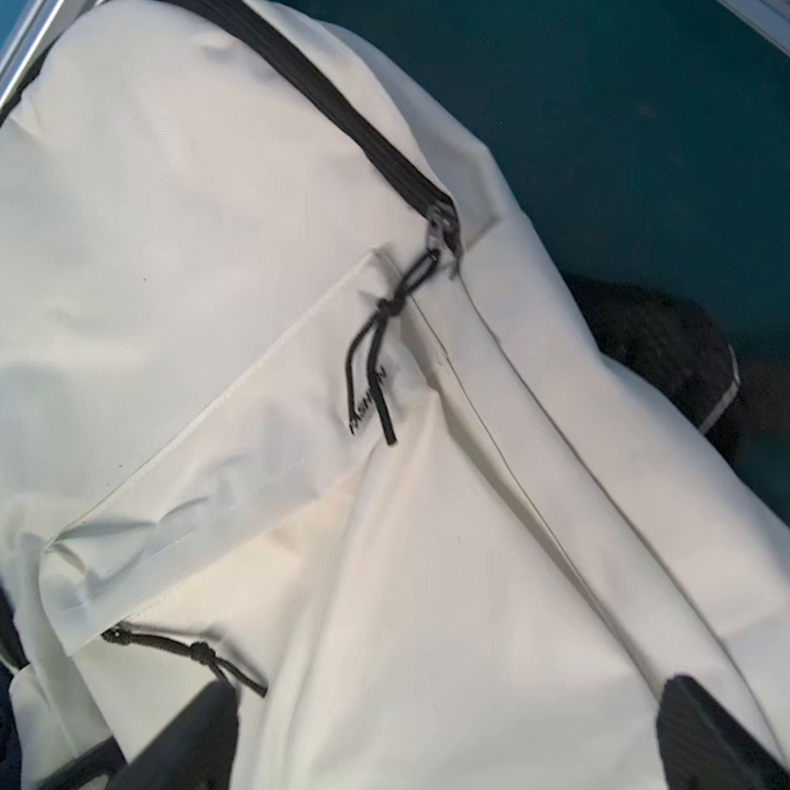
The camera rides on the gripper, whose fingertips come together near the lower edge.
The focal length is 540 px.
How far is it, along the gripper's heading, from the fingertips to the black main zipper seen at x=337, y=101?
18.1 cm
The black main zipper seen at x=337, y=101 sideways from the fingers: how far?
left 4.5 cm
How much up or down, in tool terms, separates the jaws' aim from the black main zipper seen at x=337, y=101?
up 10.1 cm
